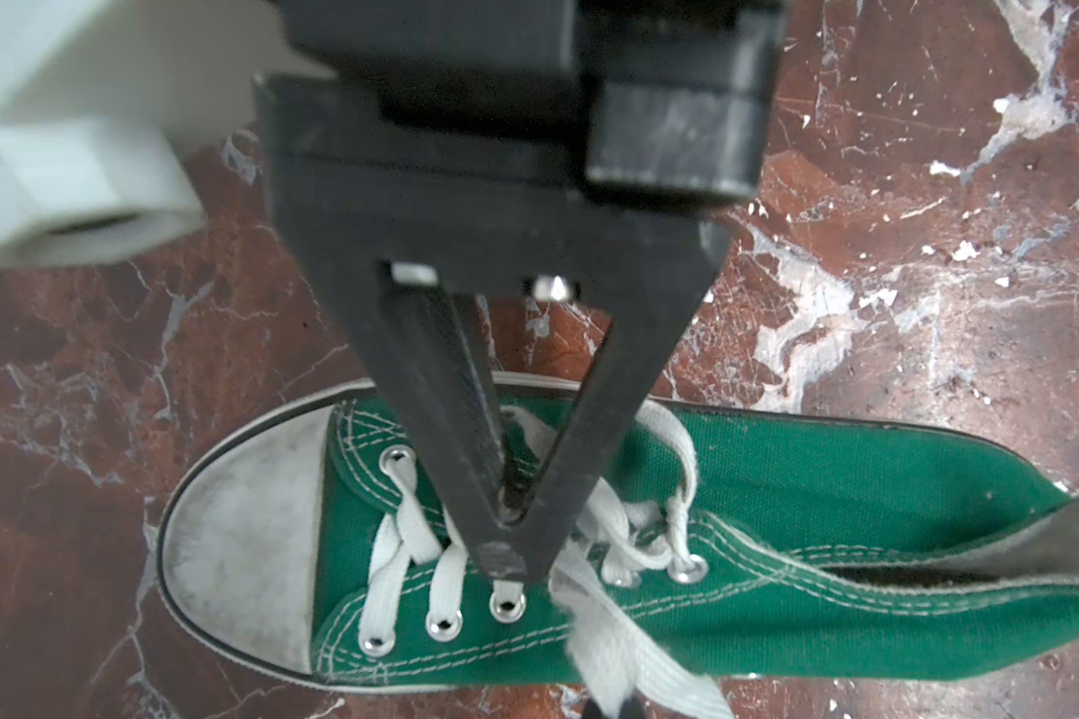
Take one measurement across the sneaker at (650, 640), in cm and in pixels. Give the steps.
Physical size ~ 21.5 cm
Edges: (165, 598), (988, 670)
Size in pixels = sqrt((988 - 165)**2 + (670 - 598)**2) = 826 px
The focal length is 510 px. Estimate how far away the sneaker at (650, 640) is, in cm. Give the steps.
Distance = focal length * physical size / size in pixels = 510 * 21.5 / 826 = 13.3 cm
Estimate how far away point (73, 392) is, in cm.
19.4
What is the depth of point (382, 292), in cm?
7.3
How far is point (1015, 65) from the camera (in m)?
0.177
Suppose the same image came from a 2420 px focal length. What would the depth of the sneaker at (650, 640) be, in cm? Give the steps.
Distance = focal length * physical size / size in pixels = 2420 * 21.5 / 826 = 63.0 cm
